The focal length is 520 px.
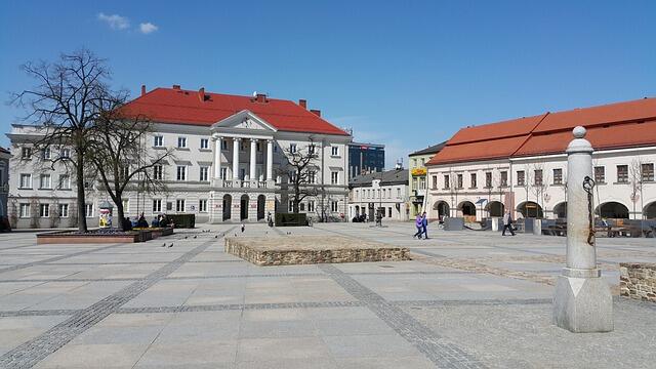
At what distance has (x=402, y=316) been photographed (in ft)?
28.1

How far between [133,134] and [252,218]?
37.8m

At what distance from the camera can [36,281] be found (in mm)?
13117

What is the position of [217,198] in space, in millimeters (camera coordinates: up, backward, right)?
(-1857, -69938, -14787)

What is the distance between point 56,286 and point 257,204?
61.0m

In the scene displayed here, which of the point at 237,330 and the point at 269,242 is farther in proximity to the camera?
the point at 269,242

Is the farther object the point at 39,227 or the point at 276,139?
the point at 276,139

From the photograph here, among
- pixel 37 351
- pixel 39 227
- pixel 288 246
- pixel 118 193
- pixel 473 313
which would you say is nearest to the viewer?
pixel 37 351

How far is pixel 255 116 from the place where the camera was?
72375mm

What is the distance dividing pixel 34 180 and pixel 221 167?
23.1 meters

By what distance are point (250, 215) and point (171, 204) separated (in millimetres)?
10530

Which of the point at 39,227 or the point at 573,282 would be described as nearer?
the point at 573,282

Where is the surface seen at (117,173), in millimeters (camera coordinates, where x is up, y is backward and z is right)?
(666, -32250, -13035)

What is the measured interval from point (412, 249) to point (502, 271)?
8.52 m

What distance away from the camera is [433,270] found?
1499 centimetres

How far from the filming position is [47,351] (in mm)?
6527

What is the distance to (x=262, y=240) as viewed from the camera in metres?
20.8

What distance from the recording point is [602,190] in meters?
54.1

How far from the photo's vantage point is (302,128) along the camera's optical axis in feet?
257

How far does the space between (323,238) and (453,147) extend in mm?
57398

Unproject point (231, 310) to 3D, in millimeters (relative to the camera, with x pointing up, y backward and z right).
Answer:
(-2204, -9148, -1700)

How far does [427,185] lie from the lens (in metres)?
76.9

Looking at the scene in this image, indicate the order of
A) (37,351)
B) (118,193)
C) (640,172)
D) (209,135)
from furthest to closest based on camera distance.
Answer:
(209,135), (640,172), (118,193), (37,351)
